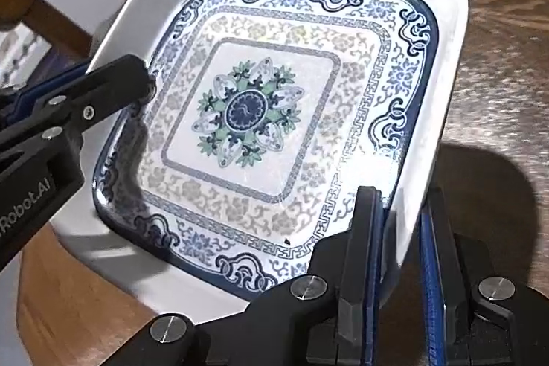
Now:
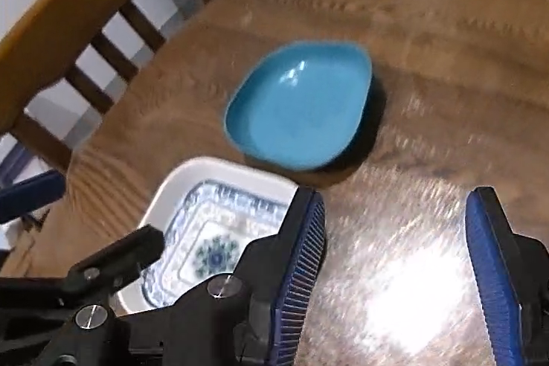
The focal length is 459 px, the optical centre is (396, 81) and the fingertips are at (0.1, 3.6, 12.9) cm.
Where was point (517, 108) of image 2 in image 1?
out of view
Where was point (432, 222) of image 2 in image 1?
[538, 61]
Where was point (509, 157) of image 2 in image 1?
out of view
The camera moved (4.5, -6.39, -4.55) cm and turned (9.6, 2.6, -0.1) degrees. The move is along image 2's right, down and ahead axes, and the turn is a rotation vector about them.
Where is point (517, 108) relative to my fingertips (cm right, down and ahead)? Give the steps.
In image 1: out of view, so can't triangulate
Estimated depth ≈ 34.3 cm
Right of the camera ≈ 9.3 cm
Down from the camera ≈ 2.1 cm
From the fingertips = (right, down, depth) - fingertips = (9.3, 2.1, 34.3) - (0.1, 3.6, 12.9) = (9.2, -1.5, 21.4) cm
Between the fingers? no
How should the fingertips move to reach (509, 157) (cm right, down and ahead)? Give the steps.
In image 1: out of view, so can't triangulate
Estimated depth ≈ 31.6 cm
Right of the camera ≈ 8.1 cm
Down from the camera ≈ 5.4 cm
From the fingertips = (right, down, depth) - fingertips = (8.1, 5.4, 31.6) - (0.1, 3.6, 12.9) = (8.0, 1.8, 18.7) cm
Between the fingers? no
